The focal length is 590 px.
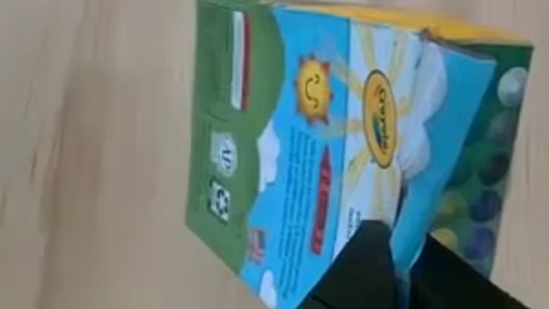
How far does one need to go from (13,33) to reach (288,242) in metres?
0.206

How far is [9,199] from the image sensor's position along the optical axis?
27.4 cm

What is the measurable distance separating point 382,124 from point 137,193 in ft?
0.614

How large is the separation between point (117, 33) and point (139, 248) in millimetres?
99

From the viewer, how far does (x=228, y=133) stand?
0.544 ft

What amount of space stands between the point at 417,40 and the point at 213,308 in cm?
19.5

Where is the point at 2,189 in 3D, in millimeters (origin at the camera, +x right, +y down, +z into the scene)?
(-119, 16, 275)

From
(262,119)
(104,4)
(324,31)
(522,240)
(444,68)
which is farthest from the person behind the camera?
(104,4)

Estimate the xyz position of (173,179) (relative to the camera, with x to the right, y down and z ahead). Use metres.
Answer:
(-0.044, 0.011, 0.271)

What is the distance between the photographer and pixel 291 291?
5.31 inches

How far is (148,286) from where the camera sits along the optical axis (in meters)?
0.265

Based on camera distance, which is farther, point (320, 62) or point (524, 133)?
point (524, 133)

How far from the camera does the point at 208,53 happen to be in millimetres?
179

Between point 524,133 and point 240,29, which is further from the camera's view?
point 524,133

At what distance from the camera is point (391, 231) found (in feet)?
0.318

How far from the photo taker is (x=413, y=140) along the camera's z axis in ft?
0.307

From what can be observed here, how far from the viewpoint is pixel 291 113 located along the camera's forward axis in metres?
0.135

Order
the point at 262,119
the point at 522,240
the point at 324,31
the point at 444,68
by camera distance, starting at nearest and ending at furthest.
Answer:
the point at 444,68, the point at 324,31, the point at 262,119, the point at 522,240

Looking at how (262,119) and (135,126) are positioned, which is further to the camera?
(135,126)

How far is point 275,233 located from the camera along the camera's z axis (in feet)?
0.467

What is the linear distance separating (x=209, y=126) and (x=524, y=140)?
0.161 m

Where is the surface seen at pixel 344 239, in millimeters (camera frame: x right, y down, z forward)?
(14, 17, 115)

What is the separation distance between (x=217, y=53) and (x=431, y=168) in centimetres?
9.6
